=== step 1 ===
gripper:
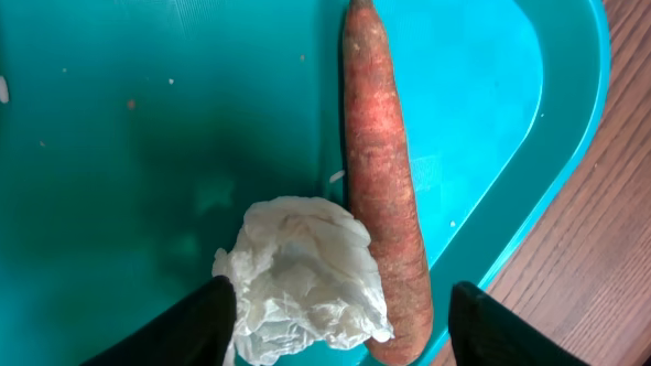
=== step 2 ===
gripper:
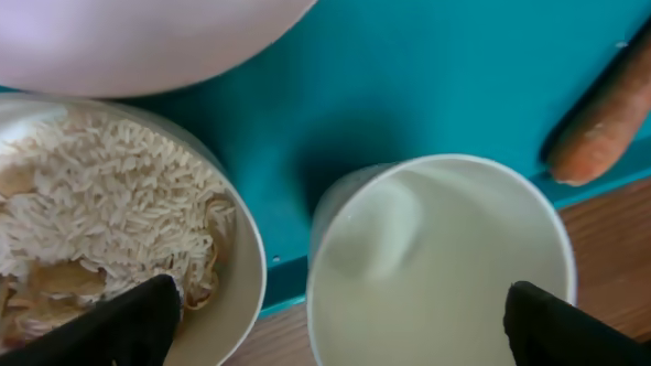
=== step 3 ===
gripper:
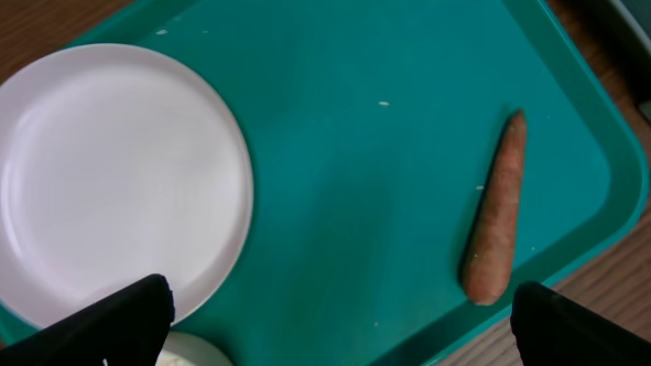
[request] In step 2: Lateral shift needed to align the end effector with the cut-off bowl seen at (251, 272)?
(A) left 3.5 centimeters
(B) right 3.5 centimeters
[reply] (A)
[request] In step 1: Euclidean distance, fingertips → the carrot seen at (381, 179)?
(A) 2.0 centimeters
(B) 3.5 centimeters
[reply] (B)
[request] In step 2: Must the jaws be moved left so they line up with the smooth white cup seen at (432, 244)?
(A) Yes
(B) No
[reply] (B)
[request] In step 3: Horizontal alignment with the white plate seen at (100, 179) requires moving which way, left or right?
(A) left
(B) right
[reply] (A)
